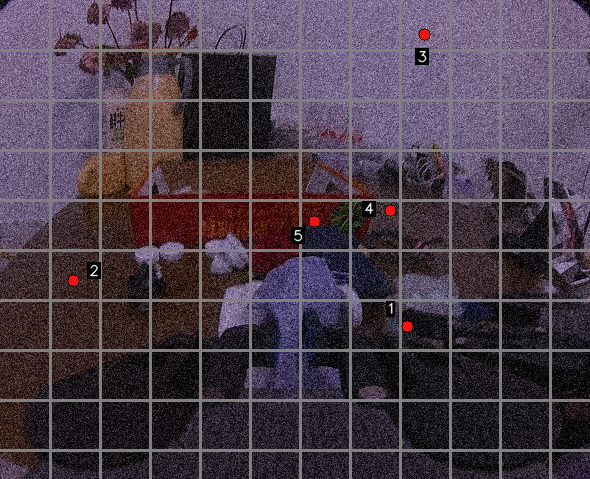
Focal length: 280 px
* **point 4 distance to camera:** 57.1 centimeters
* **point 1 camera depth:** 18.1 centimeters
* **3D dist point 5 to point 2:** 31.4 centimeters
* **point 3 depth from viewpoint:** 72.1 centimeters
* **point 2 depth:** 23.8 centimeters
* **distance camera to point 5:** 36.8 centimeters
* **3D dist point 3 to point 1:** 110.0 centimeters
